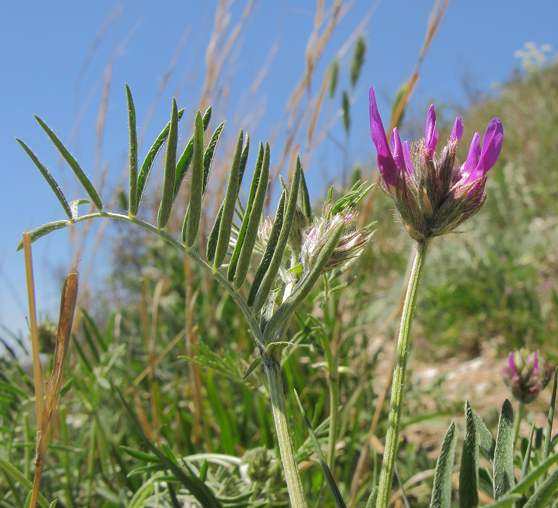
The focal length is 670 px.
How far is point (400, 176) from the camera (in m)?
0.112
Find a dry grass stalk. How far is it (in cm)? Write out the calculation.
Position in the image: (33, 328)
Edges: (27, 231), (40, 427)
Apparent span = sqrt((40 - 27)**2 + (427 - 231)**2) = 196 px
Physical span ~ 3.3 cm
Depth = focal length * physical span / apparent span = 670 * 3.3 / 196 = 11.3 cm
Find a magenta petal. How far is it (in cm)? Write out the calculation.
Position in the image: (381, 144)
Edges: (370, 89), (391, 184)
Apparent span = sqrt((391 - 370)**2 + (184 - 89)**2) = 97 px
Physical span ~ 1.6 cm
Depth = focal length * physical span / apparent span = 670 * 1.6 / 97 = 11.1 cm
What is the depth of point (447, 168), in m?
0.113
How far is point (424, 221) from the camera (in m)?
0.113
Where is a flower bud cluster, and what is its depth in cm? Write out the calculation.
Position in the image: (434, 174)
Edges: (370, 135), (483, 196)
Apparent span = sqrt((483 - 370)**2 + (196 - 135)**2) = 128 px
Physical span ~ 2.2 cm
Depth = focal length * physical span / apparent span = 670 * 2.2 / 128 = 11.5 cm
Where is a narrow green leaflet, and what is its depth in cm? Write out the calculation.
Position in the image: (280, 243)
Edges: (257, 312), (299, 158)
Apparent span = sqrt((299 - 257)**2 + (312 - 158)**2) = 160 px
Physical span ~ 2.5 cm
Depth = focal length * physical span / apparent span = 670 * 2.5 / 160 = 10.5 cm
